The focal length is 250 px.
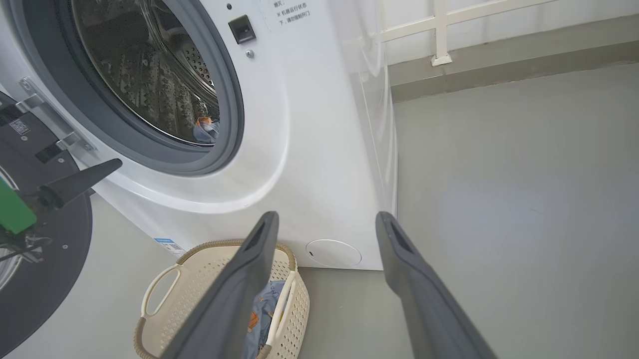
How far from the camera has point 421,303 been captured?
65 millimetres

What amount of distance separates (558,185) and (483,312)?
0.323 meters

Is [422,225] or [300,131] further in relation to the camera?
[422,225]

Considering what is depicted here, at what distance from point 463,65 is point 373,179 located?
2.660 ft

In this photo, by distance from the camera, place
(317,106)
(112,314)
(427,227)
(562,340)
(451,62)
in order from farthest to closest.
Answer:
(451,62)
(112,314)
(427,227)
(562,340)
(317,106)

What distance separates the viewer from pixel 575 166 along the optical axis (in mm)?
505

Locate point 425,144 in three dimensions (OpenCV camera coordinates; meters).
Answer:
(0.303, -0.101, 0.717)

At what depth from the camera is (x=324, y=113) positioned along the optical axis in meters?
0.254

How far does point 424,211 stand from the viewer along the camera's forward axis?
1.787 ft

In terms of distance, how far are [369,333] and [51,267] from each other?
0.516 m

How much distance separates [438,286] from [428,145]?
27.91 inches

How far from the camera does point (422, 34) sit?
0.923 metres

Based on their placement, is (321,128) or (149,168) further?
(149,168)

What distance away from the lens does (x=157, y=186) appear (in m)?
0.447

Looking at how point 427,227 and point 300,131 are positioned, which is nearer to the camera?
point 300,131

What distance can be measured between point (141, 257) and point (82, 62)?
23.59 inches

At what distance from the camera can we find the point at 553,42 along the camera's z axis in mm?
787

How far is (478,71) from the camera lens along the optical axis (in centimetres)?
81.9

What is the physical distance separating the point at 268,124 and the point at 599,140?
28.73 inches

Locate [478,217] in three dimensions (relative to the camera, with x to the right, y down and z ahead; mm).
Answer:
(316, 77, 493)

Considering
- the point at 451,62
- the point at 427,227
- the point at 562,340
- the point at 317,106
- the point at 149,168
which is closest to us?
the point at 317,106

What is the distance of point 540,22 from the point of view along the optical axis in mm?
855

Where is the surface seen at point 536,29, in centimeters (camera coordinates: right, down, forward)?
(79.3, -55.2, 87.1)
